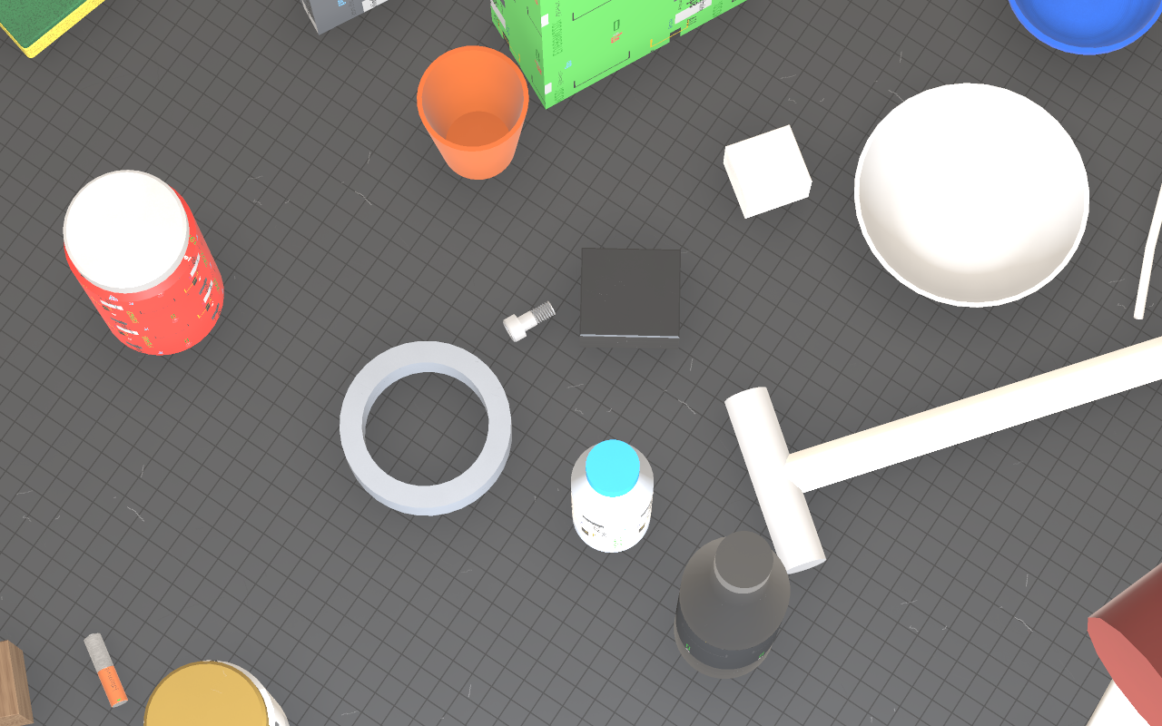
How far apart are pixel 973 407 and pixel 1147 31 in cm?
27.8

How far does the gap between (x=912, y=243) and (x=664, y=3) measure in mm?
213

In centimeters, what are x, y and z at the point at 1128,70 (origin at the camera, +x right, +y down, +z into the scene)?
(34.3, -18.3, 174.3)

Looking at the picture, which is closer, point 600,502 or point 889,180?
point 600,502

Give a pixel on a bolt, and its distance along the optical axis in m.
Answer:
[526,320], 1.691 m

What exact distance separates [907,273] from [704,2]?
20.9 cm

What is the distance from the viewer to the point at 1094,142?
68.15 inches

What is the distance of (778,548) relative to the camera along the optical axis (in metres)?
1.650

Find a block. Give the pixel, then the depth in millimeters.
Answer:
(767, 171), 1693 millimeters

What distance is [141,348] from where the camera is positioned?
168.5 cm

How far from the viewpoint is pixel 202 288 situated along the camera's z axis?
1633 millimetres

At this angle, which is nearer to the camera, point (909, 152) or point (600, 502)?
point (600, 502)

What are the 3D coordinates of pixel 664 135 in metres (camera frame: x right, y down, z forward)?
(0.052, -0.142, 1.733)

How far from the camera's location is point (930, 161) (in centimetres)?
172.4

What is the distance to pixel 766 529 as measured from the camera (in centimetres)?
167.2

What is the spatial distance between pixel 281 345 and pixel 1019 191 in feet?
1.520

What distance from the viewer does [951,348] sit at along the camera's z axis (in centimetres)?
169.9

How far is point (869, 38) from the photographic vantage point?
174.9 cm
